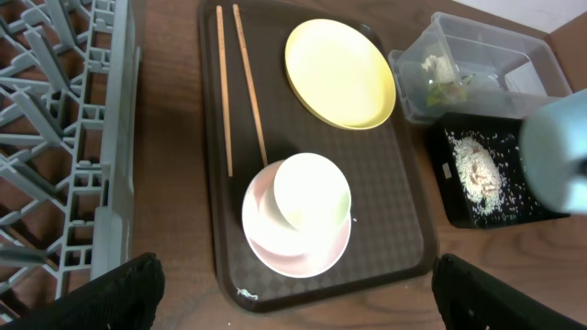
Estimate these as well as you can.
In this picture, the wooden chopstick at (258,117) is left of the gripper or right? Answer in a sentence. Answer: Relative to the end effector, the wooden chopstick at (258,117) falls on the left.
If the end effector travels 0.2 metres straight along where it's pointed, does it stop short of the plate at (339,71)? True or false? Answer: true
Which horizontal and vertical shift centers the end effector on the plate at (339,71)? Roughly is fine. Answer in a sentence. Answer: In its own frame, the gripper should go toward the plate at (339,71) by 0.07 metres right and 0.00 metres up.
What's the along-axis gap between the gripper tips and the wooden chopstick at (258,117)? Roughly is fine. Answer in a sentence. Answer: The gripper's remaining advance to be level with the wooden chopstick at (258,117) is 0.29 metres.
